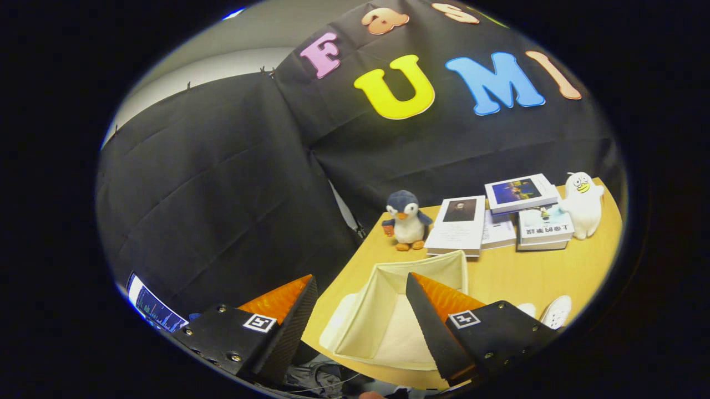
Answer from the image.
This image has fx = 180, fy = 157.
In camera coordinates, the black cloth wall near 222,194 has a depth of 64.1 cm.
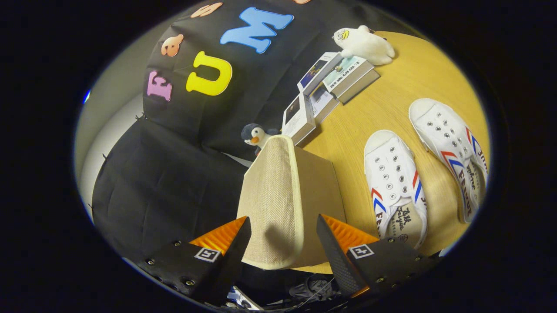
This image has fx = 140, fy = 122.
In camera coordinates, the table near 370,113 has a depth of 28.1 cm.
